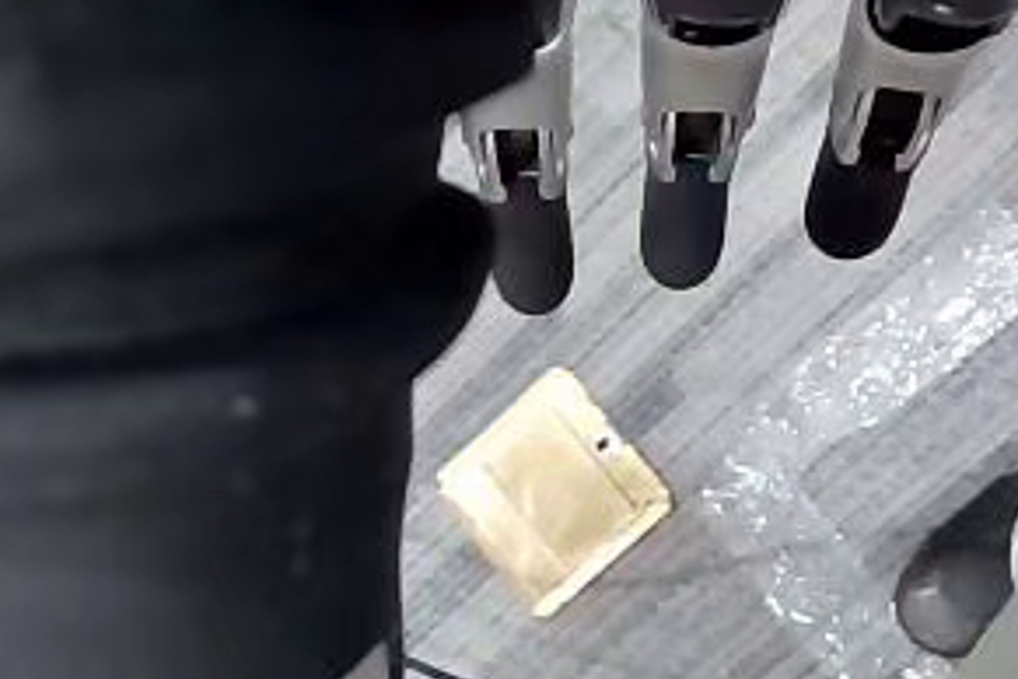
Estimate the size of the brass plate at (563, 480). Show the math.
Physical span ≈ 10.4 cm
Edge pixels: (483, 551), (617, 434)
Apparent span = √((617 − 483)² + (551 − 434)²) = 178 px
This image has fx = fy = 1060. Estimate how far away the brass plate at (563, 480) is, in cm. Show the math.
Depth = focal length × physical span ÷ apparent span = 1060 × 10.4 ÷ 178 = 61.9 cm
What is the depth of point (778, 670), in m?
0.562
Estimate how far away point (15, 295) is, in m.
0.046
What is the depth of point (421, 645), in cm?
62.0
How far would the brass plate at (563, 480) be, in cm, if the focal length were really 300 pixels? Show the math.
Depth = focal length × physical span ÷ apparent span = 300 × 10.4 ÷ 178 = 17.5 cm
